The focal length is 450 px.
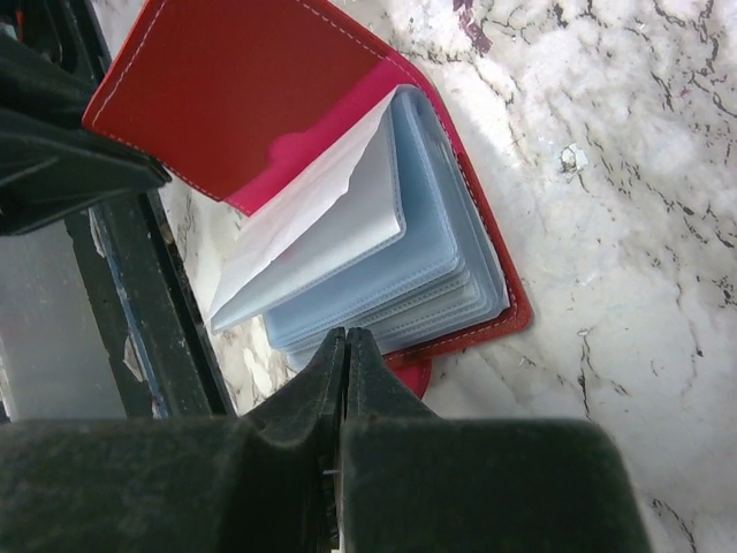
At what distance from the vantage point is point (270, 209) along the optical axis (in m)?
0.171

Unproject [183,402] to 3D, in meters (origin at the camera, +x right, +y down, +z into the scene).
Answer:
(-0.125, 0.082, 0.298)

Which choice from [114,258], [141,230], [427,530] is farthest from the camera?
[114,258]

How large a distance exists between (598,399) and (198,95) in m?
0.156

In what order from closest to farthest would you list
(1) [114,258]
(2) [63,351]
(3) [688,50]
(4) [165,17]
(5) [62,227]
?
(3) [688,50] → (4) [165,17] → (1) [114,258] → (5) [62,227] → (2) [63,351]

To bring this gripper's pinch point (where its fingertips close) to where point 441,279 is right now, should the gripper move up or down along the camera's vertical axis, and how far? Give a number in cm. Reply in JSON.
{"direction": "up", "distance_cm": 2.0}

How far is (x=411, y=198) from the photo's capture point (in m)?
0.128

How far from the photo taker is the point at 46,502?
0.030 m

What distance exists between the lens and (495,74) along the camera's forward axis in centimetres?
13.4

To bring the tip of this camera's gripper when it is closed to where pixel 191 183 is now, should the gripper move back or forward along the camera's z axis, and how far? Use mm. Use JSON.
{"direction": "forward", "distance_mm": 33}

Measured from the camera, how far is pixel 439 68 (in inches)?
5.72

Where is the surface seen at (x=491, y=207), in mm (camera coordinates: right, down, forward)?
(37, -23, 142)

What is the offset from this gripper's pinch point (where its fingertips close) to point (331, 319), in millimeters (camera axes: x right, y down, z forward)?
(-8, -6, 0)

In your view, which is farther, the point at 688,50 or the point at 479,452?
the point at 688,50

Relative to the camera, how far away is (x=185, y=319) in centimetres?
28.9

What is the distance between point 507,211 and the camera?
139 mm

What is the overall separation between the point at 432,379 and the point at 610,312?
0.219 ft

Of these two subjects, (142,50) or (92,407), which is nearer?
(142,50)

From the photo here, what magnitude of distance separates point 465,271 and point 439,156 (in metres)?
0.038

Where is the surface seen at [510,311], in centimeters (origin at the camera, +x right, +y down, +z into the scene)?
(4.2, 1.0, 13.7)

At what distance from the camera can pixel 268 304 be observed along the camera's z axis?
0.140m

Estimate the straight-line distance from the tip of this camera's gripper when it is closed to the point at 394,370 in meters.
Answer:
0.027

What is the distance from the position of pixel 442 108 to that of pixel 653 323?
0.088 metres

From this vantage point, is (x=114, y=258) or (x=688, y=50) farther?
(x=114, y=258)

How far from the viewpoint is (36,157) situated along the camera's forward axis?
0.168m

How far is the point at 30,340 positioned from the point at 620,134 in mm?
615

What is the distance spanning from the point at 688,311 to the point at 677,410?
0.088 feet
